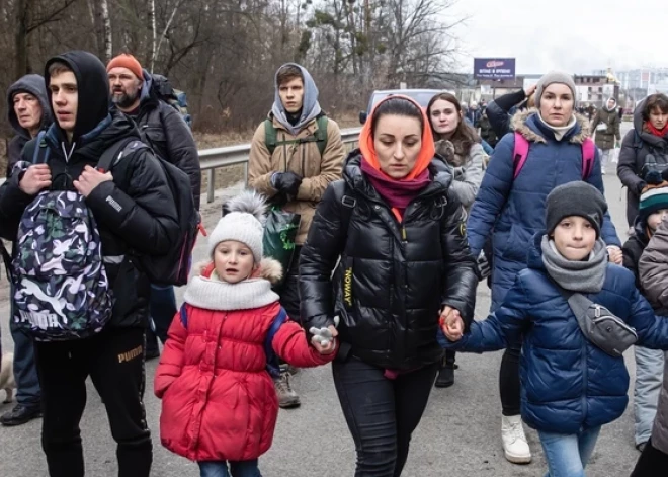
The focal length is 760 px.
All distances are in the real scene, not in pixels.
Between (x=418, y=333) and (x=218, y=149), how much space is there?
943 centimetres

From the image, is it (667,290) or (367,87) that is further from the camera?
(367,87)

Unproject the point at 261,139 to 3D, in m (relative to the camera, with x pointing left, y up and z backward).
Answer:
(0.49, 0.67, -5.19)

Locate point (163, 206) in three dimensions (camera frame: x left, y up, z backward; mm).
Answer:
(702, 133, -3141)

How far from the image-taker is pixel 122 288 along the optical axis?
10.1 feet

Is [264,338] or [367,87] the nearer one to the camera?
[264,338]

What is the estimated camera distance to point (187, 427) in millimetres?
3096

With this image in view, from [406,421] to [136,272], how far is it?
1.26 meters

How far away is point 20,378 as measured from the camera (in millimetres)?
4492

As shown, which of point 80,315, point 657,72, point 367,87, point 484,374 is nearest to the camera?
point 80,315

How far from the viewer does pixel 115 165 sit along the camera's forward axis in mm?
3088

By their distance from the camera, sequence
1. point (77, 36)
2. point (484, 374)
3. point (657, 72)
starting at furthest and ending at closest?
point (657, 72), point (77, 36), point (484, 374)

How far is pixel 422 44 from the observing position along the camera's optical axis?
52.2 m

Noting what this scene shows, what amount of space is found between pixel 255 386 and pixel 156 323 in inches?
96.9

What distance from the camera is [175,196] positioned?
3275mm

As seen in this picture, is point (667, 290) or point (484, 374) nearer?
point (667, 290)

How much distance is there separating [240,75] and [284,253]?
101 ft

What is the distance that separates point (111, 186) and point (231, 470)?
4.34 feet

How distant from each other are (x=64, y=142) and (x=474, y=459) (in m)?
2.67

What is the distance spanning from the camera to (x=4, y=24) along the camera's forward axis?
1778 cm

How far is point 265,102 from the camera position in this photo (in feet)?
110

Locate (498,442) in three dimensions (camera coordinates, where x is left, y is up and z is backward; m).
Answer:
(-0.94, -1.17, -4.38)

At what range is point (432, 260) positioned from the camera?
2.99m
